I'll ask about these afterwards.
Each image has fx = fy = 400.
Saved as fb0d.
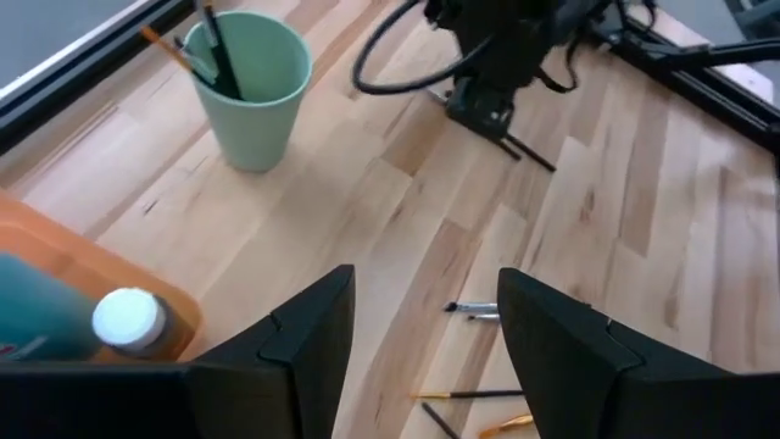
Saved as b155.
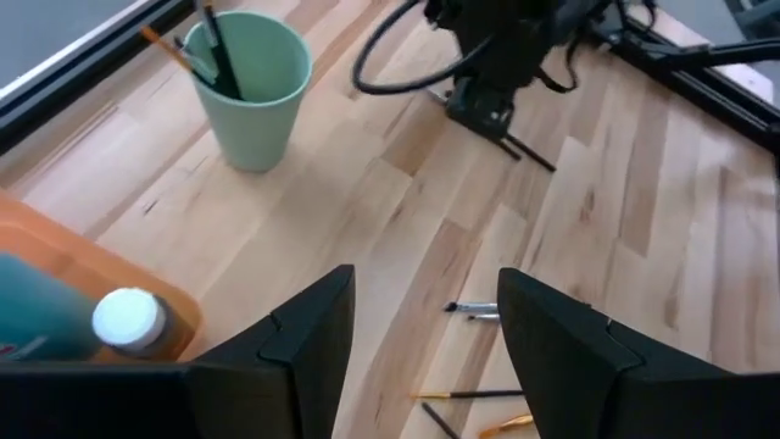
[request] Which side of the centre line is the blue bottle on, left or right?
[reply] left
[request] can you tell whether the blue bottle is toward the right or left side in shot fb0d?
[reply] left
